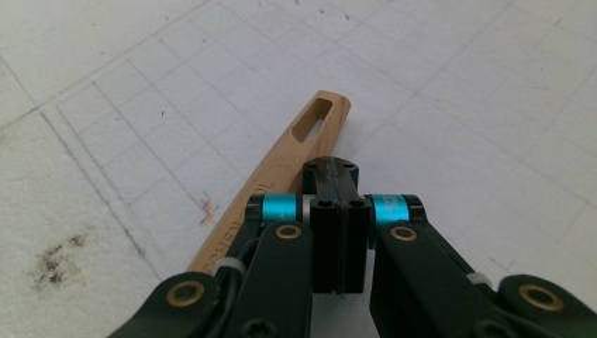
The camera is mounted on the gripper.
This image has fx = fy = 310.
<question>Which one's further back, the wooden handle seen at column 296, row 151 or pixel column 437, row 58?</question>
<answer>pixel column 437, row 58</answer>
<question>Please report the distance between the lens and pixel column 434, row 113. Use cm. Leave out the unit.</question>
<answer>12.8</answer>
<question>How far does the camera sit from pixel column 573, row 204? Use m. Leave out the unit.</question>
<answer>0.106</answer>
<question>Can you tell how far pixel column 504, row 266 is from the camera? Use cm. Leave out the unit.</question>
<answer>9.9</answer>
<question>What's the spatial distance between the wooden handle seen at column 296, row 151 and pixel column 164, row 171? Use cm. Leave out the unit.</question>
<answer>6.2</answer>
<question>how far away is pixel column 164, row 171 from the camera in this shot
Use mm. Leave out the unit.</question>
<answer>124</answer>
